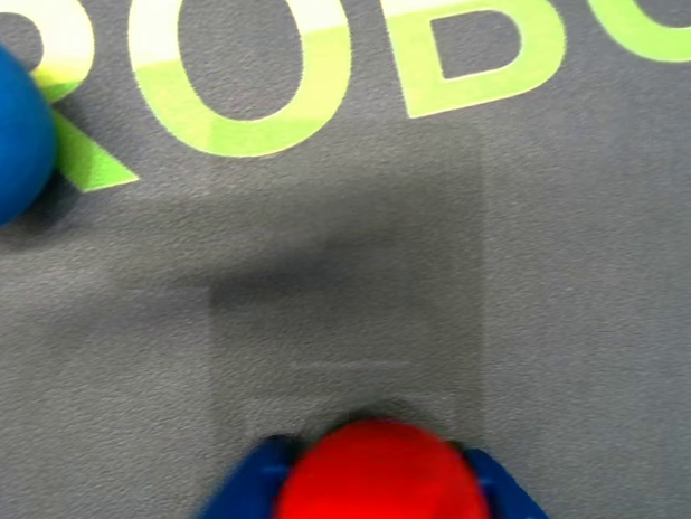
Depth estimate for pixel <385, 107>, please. 4.2 inches, roughly.
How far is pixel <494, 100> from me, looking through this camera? Close to 4.3 inches.
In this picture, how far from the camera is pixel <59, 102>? The camera is 4.1 inches from pixel <59, 102>.
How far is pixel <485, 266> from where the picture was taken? 4.3 inches.
